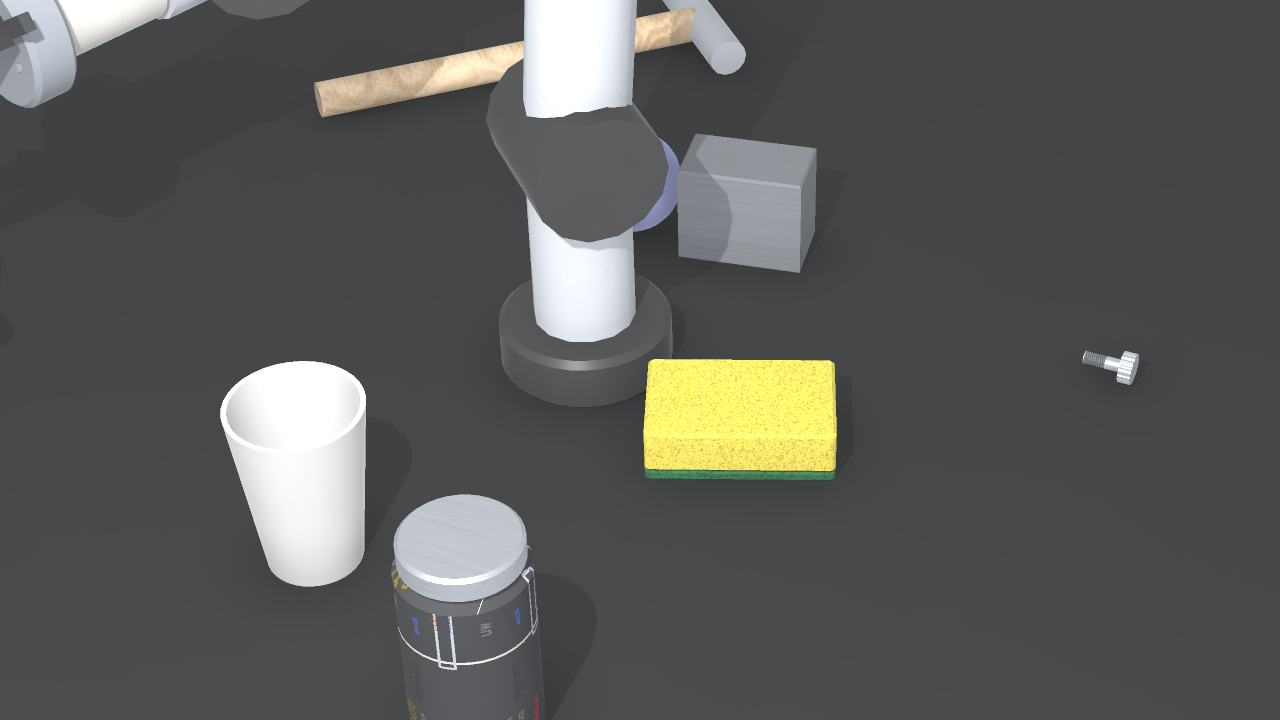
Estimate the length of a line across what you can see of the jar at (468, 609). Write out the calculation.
True span ≈ 6.7 cm
Endpoints: (397, 615), (536, 604)
Span in the image = √((536 - 397)² + (615 - 604)²) = 139 px
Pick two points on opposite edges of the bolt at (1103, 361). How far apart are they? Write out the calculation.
True span ≈ 3.3 cm
Endpoints: (1083, 356), (1136, 370)
Span in the image = √((1136 - 1083)² + (370 - 356)²) = 55 px
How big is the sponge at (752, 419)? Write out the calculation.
True span ≈ 10.8 cm
Endpoints: (644, 418), (835, 420)
Span in the image = √((835 - 644)² + (420 - 418)²) = 191 px
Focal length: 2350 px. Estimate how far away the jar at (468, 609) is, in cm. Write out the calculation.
Distance = focal length · true span / span in the image = 2350 · 6.7 / 139 = 113.3 cm
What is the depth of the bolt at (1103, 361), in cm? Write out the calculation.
Distance = focal length · true span / span in the image = 2350 · 3.3 / 55 = 141.0 cm
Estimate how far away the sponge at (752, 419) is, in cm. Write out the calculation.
Distance = focal length · true span / span in the image = 2350 · 10.8 / 191 = 132.9 cm
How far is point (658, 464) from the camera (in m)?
1.34
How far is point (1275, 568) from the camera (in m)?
1.27
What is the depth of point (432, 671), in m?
1.13
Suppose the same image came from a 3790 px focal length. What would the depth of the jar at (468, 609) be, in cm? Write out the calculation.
Distance = focal length · true span / span in the image = 3790 · 6.7 / 139 = 182.7 cm
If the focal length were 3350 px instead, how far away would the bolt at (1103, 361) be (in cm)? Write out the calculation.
Distance = focal length · true span / span in the image = 3350 · 3.3 / 55 = 201.0 cm
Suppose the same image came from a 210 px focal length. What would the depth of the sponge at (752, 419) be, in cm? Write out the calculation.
Distance = focal length · true span / span in the image = 210 · 10.8 / 191 = 11.9 cm
